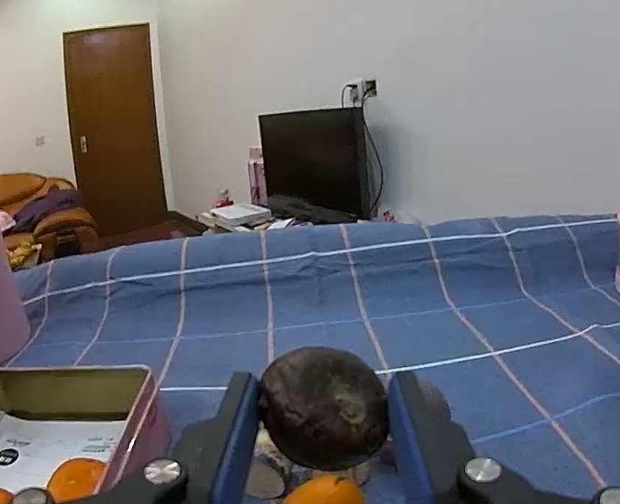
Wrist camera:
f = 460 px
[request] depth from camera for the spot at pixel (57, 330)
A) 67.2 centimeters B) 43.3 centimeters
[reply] B
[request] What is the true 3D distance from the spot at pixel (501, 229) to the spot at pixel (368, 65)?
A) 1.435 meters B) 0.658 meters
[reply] A
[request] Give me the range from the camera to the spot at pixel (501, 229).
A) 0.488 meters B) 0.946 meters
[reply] A
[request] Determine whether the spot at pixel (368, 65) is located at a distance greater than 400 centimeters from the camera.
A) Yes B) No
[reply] B
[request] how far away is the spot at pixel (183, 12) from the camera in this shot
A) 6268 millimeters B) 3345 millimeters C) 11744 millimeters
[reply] B
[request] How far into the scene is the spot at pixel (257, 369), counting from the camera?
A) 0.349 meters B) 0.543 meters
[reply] A
